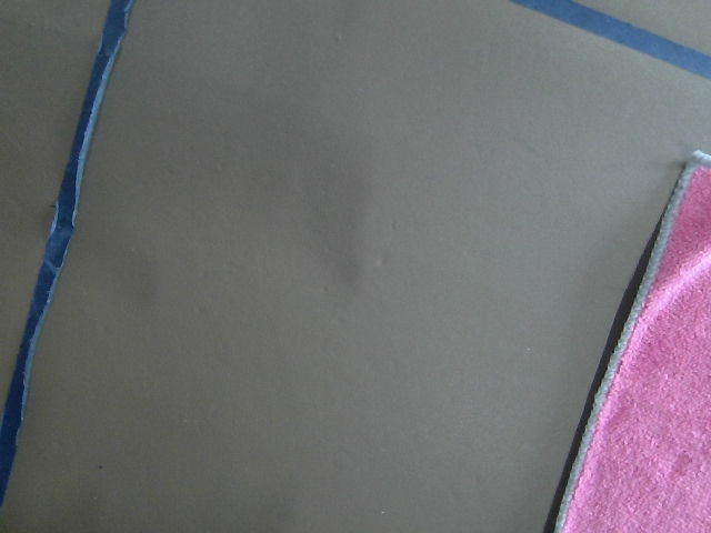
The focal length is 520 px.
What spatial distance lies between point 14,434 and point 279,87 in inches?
7.86

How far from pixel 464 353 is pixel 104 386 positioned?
6.72 inches

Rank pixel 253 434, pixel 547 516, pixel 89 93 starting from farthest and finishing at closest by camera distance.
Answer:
1. pixel 547 516
2. pixel 253 434
3. pixel 89 93

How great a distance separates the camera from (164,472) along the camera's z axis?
0.808 ft

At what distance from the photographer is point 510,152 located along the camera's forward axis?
0.244 m

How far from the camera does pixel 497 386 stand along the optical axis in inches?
10.19

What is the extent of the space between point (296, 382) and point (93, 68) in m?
0.165

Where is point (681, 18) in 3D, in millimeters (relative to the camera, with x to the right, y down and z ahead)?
(155, -120, 245)

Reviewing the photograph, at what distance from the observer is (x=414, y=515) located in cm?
26.3

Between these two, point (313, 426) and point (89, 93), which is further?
point (313, 426)

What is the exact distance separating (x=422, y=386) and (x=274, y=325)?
0.078m

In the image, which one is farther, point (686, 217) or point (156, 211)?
point (686, 217)

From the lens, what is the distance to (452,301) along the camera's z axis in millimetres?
251

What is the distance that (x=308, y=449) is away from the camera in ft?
0.828

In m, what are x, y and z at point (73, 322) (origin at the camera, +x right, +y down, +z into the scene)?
(-0.127, 0.024, 0.233)

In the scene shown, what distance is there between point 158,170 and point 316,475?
0.533 feet

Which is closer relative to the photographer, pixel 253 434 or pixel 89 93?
pixel 89 93

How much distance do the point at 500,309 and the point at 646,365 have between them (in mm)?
85

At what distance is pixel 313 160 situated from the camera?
0.771 feet

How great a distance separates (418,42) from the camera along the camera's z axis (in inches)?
9.18

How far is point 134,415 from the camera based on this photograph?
241 millimetres

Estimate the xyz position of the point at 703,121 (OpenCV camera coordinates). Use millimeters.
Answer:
(171, -73, 253)

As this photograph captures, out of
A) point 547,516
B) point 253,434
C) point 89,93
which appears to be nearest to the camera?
point 89,93
